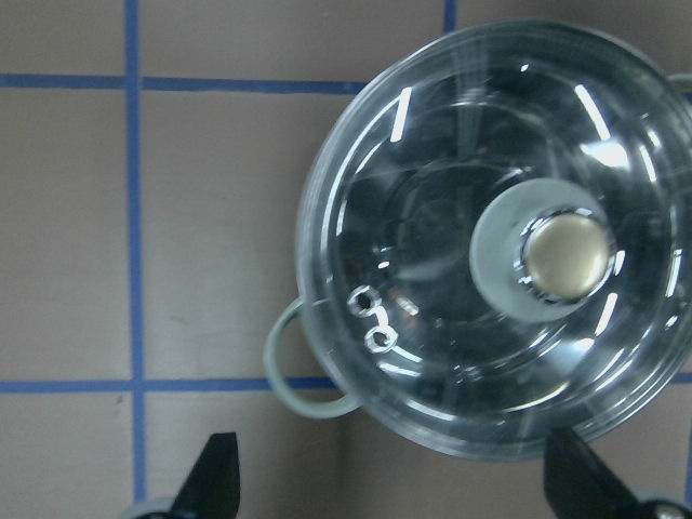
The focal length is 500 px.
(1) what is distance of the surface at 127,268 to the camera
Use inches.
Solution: 14.3in
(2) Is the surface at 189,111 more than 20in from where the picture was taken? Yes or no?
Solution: no
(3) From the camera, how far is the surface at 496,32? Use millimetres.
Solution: 280mm
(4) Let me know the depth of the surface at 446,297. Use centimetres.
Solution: 33.0cm
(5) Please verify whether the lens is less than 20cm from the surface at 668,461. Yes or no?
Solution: no
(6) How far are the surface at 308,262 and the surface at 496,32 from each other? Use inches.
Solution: 6.6in
